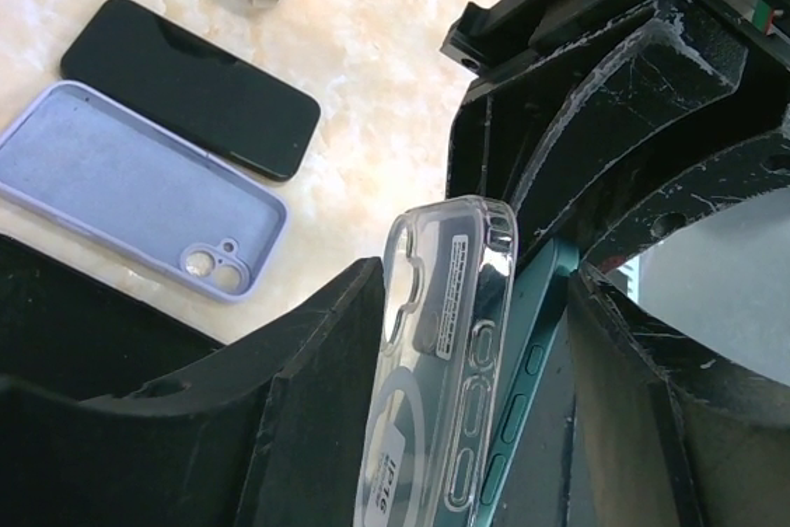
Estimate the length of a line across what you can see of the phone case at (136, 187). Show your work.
Physical size ≈ 7.7 cm
Endpoints: (107, 245), (166, 131)
Size in the image = √((166 − 107)² + (245 − 131)²) = 128 px
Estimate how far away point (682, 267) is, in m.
0.613
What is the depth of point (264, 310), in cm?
36.6
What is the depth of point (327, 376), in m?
0.091
